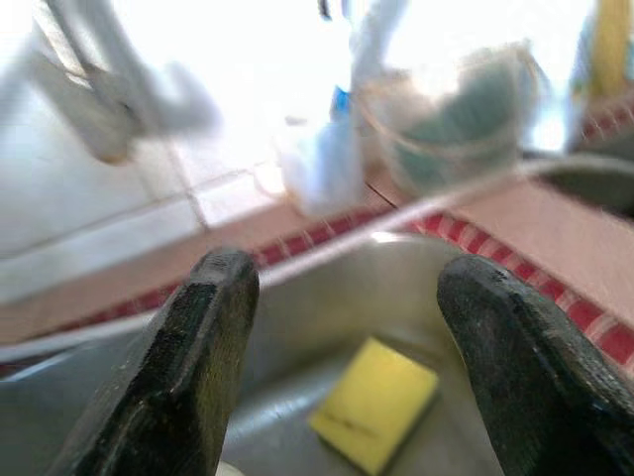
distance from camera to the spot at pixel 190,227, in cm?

34.6 centimetres.

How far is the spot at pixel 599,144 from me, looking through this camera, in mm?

Looks like 341 millimetres.

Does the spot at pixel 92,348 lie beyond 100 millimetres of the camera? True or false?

True.

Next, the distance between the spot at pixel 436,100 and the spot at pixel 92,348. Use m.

It's about 0.279 metres.

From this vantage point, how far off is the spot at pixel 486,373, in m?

Approximately 0.080 metres.

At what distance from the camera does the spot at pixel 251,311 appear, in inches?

It's 3.8 inches away.

